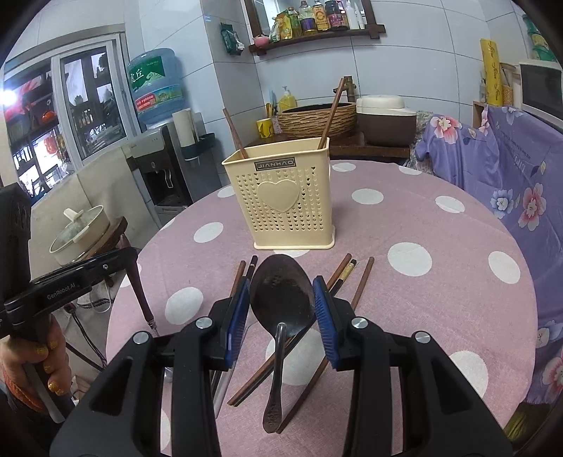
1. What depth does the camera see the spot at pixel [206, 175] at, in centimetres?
108.0cm
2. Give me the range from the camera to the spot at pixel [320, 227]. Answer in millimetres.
310mm
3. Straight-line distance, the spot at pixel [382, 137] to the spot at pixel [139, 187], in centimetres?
120.9cm
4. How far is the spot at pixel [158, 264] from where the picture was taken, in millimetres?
379mm
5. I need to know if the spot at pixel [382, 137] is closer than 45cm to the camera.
No
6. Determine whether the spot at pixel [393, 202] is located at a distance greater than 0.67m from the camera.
No
